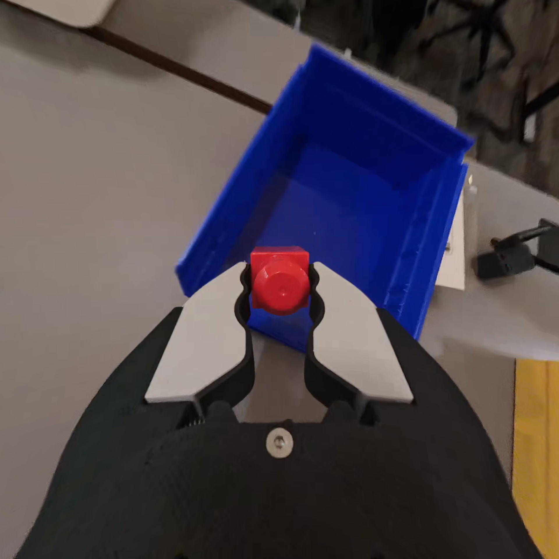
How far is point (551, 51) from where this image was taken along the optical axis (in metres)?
1.788

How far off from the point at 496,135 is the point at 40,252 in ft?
7.417

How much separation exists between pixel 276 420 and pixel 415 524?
266 millimetres

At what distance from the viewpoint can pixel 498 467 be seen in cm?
4.9

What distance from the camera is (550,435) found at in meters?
0.357

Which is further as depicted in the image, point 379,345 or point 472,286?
point 472,286

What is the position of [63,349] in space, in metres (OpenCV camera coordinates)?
(-0.225, 0.073, 0.244)

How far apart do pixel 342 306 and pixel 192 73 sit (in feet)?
1.351

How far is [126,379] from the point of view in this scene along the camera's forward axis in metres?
0.067

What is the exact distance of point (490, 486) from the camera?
0.155 feet

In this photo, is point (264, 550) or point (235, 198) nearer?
point (264, 550)

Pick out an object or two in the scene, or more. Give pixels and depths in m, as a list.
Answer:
- blue box (348, 212): 0.337 m

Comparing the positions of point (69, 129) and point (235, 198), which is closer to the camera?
point (235, 198)

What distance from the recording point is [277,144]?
0.278 metres

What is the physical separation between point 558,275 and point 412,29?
1939mm

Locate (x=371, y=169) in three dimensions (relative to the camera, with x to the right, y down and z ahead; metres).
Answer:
(0.139, -0.165, 0.354)

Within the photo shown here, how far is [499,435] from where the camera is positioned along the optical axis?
0.401 meters

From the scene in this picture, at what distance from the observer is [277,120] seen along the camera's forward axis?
0.243m
